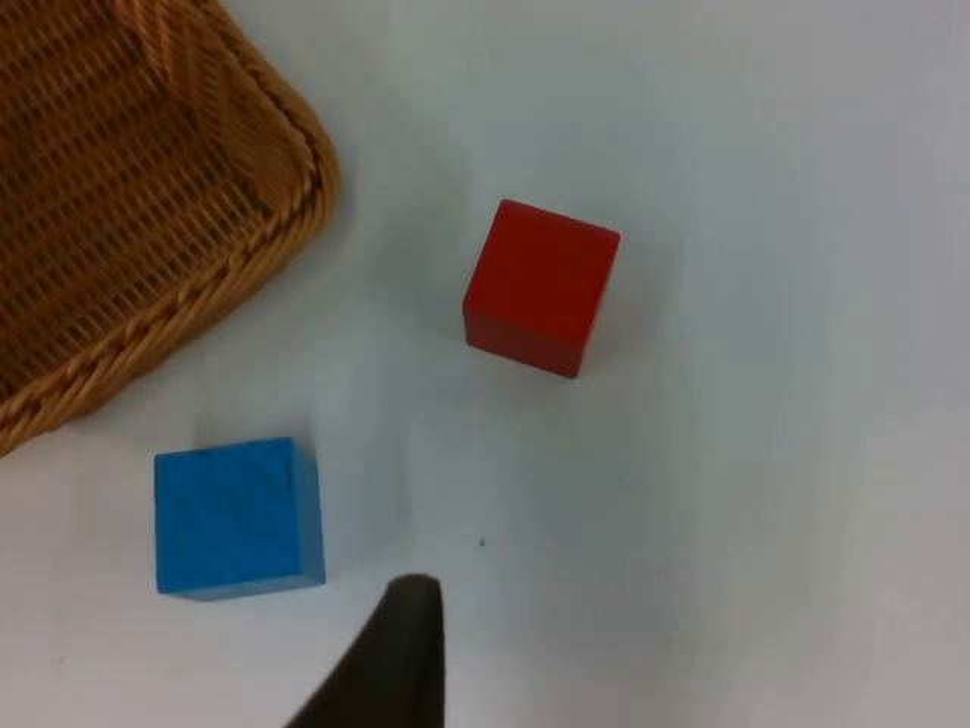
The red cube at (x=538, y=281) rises 50 millimeters from the tabletop.
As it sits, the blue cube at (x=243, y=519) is 51 millimeters tall.
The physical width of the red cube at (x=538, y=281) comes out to 49 millimeters.
